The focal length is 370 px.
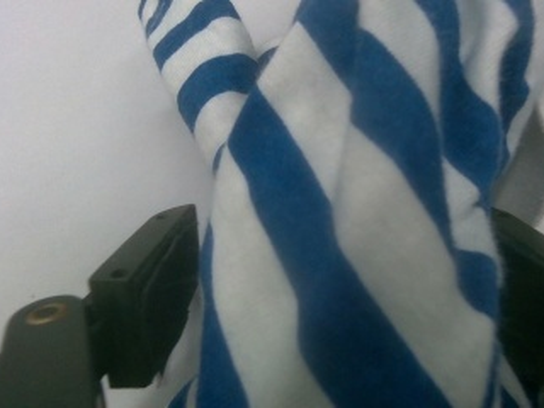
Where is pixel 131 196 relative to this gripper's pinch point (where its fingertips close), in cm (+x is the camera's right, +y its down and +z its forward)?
(-6.0, -1.0, 0.8)

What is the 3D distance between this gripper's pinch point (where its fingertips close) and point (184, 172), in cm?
4.9

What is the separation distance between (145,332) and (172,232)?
0.023 metres

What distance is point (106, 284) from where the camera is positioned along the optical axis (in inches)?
2.51

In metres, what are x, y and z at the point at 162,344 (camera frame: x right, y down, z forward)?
(-0.021, 0.028, 0.073)

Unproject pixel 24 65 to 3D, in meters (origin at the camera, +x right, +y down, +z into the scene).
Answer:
(-0.098, -0.055, 0.151)

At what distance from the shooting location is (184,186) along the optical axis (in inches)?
4.77

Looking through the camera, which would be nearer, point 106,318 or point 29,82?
point 106,318

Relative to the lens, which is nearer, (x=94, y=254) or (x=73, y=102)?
(x=94, y=254)

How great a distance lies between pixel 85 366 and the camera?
0.051 metres

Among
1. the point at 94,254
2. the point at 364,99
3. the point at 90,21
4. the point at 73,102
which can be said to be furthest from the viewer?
the point at 90,21

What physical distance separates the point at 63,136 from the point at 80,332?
9.8 cm

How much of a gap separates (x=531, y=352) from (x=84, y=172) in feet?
0.433

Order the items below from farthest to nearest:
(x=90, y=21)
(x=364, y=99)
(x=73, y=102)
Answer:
(x=90, y=21)
(x=73, y=102)
(x=364, y=99)

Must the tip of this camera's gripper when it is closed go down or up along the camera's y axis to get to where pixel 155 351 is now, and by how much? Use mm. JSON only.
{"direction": "down", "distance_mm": 20}

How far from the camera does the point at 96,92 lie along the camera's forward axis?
5.59 inches

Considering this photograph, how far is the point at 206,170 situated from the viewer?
12.3 cm

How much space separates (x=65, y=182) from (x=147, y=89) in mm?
45

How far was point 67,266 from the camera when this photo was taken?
0.367 feet

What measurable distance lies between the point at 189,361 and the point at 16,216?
3.03 inches

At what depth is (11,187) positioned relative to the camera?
12.5 cm

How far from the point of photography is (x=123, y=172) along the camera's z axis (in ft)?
0.411

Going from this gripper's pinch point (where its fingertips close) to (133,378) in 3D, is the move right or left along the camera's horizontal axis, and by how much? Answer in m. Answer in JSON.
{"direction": "left", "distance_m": 0.041}

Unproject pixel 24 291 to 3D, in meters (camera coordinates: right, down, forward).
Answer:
(-0.071, 0.025, 0.109)

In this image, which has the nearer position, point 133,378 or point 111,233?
point 133,378

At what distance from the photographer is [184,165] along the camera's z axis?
0.409 feet

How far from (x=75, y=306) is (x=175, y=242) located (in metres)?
0.023
